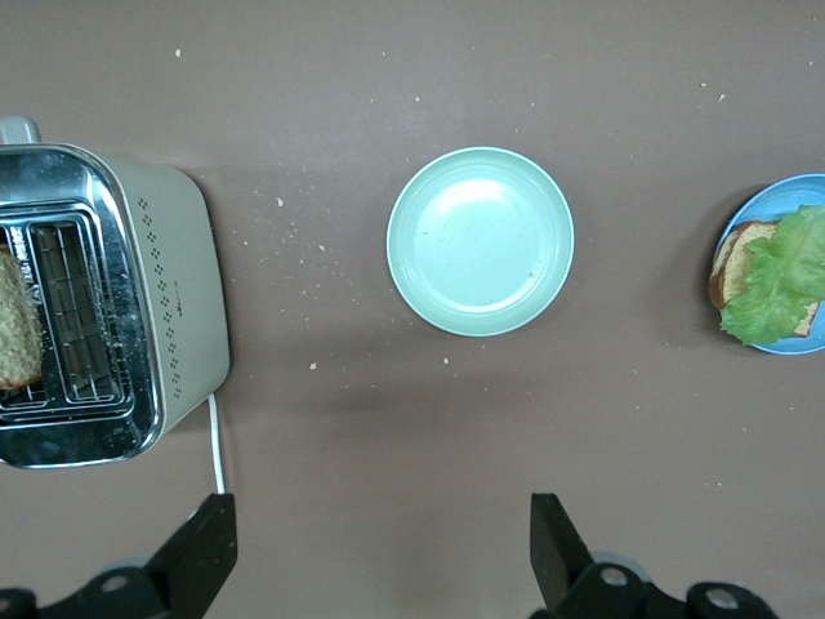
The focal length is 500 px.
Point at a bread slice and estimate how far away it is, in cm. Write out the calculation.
Position in the image: (21, 334)
Endpoints: (21, 272), (21, 387)
Size in pixels = 387 − 272 = 115 px
Real size ≈ 8.7 cm
Depth = focal length × real size / size in pixels = 500 × 8.7 / 115 = 37.8 cm
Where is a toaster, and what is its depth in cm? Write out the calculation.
Position in the image: (107, 235)
Endpoints: (114, 156), (114, 461)
Size in pixels = 461 − 156 = 305 px
Real size ≈ 23.8 cm
Depth = focal length × real size / size in pixels = 500 × 23.8 / 305 = 39.0 cm
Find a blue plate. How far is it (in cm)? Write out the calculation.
Position in the image: (480, 235)
Endpoints: (480, 147), (480, 335)
Size in pixels = 335 − 147 = 188 px
Real size ≈ 19.9 cm
Depth = focal length × real size / size in pixels = 500 × 19.9 / 188 = 52.9 cm
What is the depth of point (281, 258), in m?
0.546
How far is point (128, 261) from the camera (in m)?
0.367
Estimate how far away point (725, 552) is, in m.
0.631
